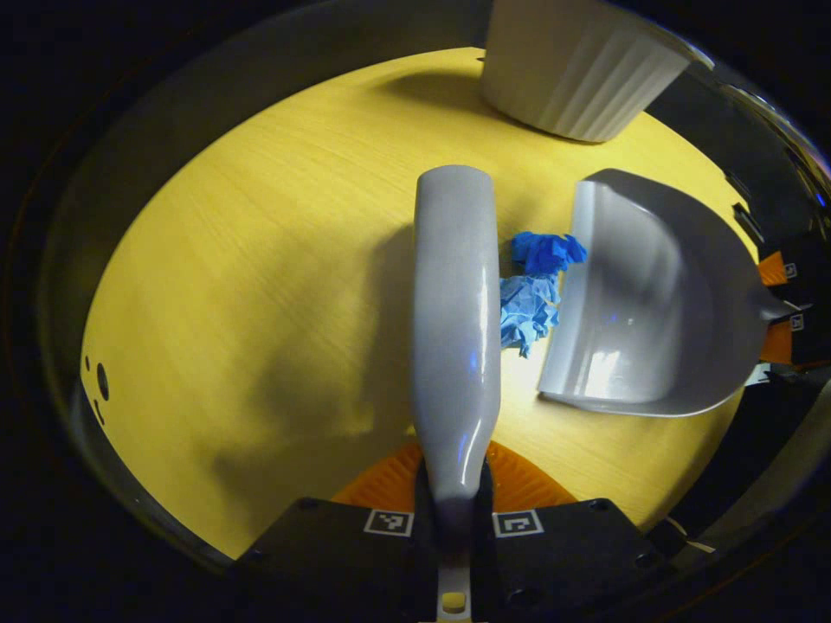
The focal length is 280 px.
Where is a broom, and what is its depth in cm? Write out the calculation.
Pixel: (456, 321)
Endpoints: (412, 393), (500, 393)
Span in pixels = 500 - 412 = 88 px
Real span ≈ 3.0 cm
Distance = focal length × real span / span in pixels = 280 × 3.0 / 88 = 9.5 cm
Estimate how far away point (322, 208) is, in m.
0.17
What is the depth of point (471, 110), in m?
0.20
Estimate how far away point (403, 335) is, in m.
0.17
